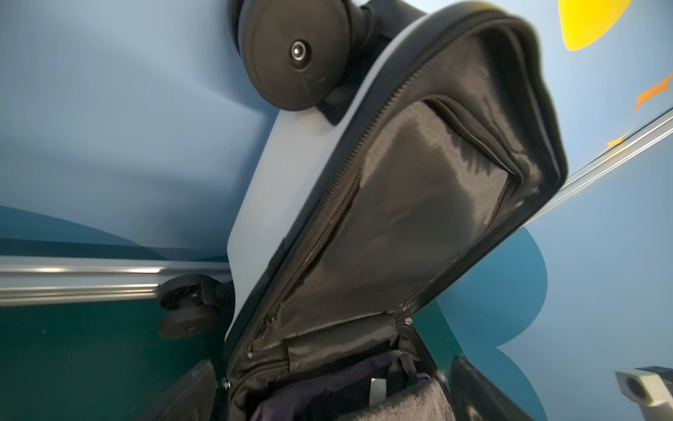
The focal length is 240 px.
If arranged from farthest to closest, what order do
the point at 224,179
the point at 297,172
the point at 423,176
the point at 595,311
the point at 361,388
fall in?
the point at 595,311 > the point at 361,388 > the point at 224,179 > the point at 423,176 > the point at 297,172

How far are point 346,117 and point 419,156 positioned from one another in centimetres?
7.3

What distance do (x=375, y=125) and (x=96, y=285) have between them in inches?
11.46

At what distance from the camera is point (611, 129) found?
1.540 ft

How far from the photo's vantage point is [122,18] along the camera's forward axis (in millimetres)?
148

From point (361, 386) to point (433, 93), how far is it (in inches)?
13.17

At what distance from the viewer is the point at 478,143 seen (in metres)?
0.189

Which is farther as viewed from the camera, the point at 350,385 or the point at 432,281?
the point at 432,281

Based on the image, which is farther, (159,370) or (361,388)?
(361,388)

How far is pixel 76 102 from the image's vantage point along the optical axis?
174 millimetres

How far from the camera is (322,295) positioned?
0.794ft

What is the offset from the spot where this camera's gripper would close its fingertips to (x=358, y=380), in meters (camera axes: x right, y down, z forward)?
(0.036, 0.155, 0.235)

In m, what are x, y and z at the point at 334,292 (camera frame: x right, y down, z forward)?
(0.001, 0.070, 0.251)

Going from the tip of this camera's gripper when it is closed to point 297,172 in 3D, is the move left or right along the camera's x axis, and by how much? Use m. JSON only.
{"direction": "left", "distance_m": 0.025}

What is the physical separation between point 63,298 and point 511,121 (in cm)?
41.1

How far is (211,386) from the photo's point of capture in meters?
0.086

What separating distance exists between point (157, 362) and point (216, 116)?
0.892ft

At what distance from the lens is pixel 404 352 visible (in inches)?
16.78

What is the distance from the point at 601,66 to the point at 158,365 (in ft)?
2.199

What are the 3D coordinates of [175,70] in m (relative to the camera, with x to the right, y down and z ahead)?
(-0.120, -0.108, 0.179)

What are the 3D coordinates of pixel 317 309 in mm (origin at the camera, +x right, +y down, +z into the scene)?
(-17, 90, 260)

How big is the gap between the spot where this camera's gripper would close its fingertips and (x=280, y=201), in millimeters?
116

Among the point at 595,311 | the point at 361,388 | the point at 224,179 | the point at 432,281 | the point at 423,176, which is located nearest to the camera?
the point at 423,176

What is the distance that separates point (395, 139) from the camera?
15.1 centimetres

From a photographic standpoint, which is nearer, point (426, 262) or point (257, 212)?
point (257, 212)

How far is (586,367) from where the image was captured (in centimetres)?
56.1

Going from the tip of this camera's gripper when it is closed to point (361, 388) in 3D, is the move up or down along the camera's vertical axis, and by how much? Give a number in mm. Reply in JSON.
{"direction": "down", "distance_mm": 158}
